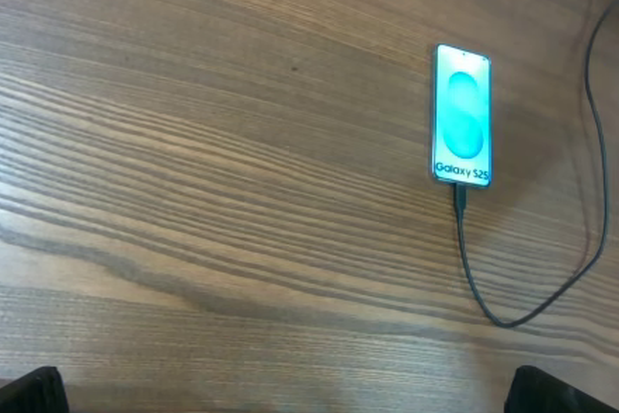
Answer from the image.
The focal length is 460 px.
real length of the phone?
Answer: 14.2 cm.
